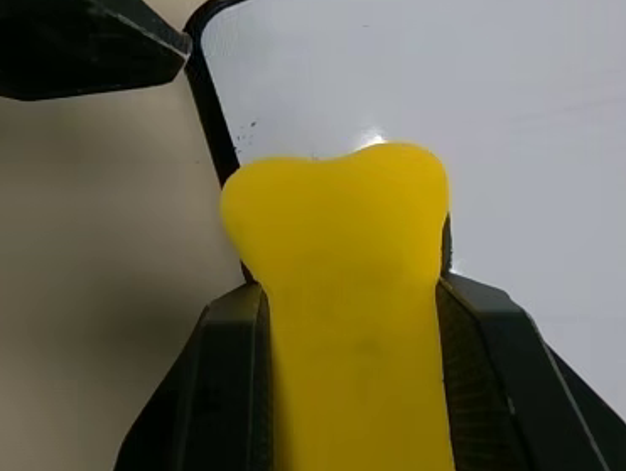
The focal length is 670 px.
Query: Measure the straight-line distance from point (474, 167) to point (31, 90). Give it in centimetres. Leave out the unit.
Result: 7.8
Query: Of point (474, 167) and point (225, 411), which lies nearer to the camera?
Result: point (225, 411)
Query: What depth does the camera see point (31, 90) at? Give it in centimetres. Leave out the unit.
Result: 8.5
